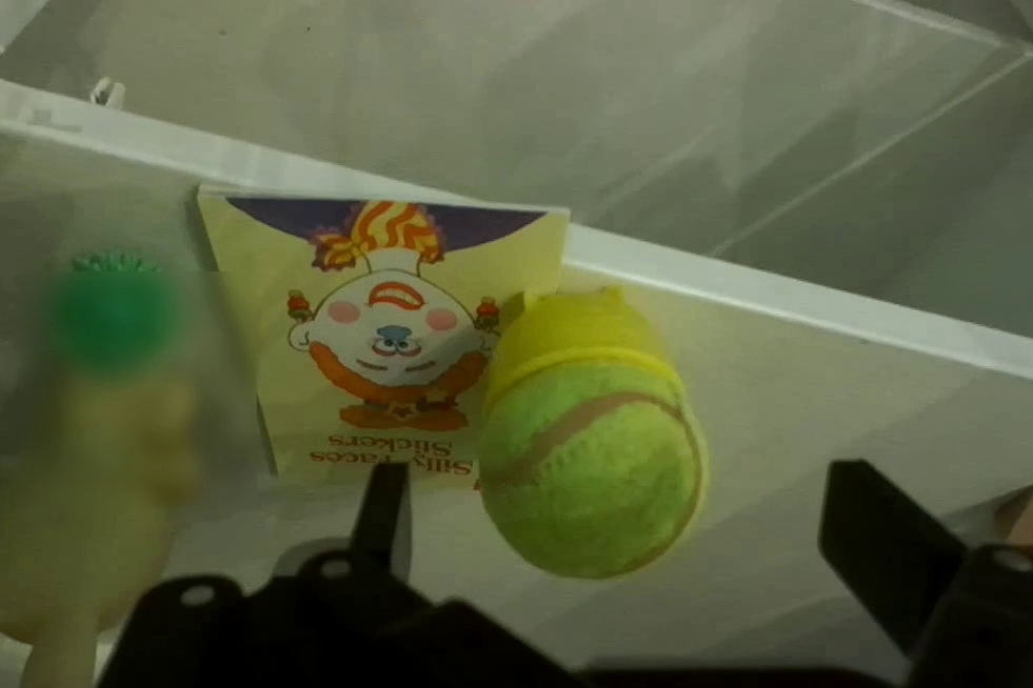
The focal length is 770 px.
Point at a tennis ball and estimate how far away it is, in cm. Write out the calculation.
Pixel: (593, 474)
Endpoints: (481, 478), (705, 459)
Span in the image = sqrt((705 - 481)**2 + (478 - 459)**2) = 225 px
Physical span ~ 5.9 cm
Distance from the camera = focal length * physical span / span in the image = 770 * 5.9 / 225 = 20.2 cm
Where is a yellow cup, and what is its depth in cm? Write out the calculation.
Pixel: (583, 321)
Endpoints: (492, 356), (658, 338)
Span in the image = sqrt((658 - 492)**2 + (356 - 338)**2) = 167 px
Physical span ~ 4.8 cm
Distance from the camera = focal length * physical span / span in the image = 770 * 4.8 / 167 = 22.1 cm
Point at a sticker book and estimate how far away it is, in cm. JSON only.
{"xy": [398, 348], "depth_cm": 25.8}
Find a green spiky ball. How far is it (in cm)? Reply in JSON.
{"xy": [114, 317], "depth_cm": 22.4}
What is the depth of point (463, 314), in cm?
24.4
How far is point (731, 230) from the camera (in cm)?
56.6
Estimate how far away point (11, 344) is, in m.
0.270
